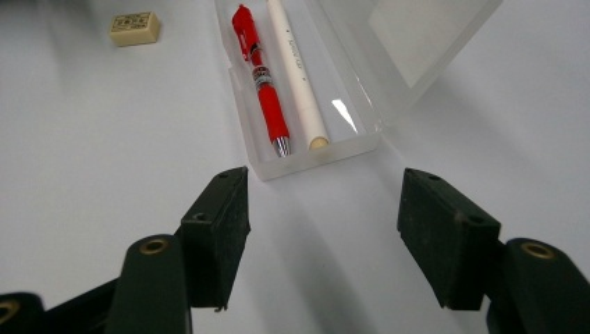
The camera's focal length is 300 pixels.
pixel [92, 228] z-depth (inches): 6.5
pixel [331, 311] depth from viewpoint (inches): 5.2
camera distance difference pixel [402, 17] vs pixel [445, 240] (inches): 2.7
distance from camera to pixel [226, 146] (inches): 7.1
pixel [571, 156] depth from viewpoint (inches): 6.2
pixel [529, 141] z distance from camera (inches): 6.4
measured distance pixel [529, 141] to pixel [571, 156] (inches): 0.8
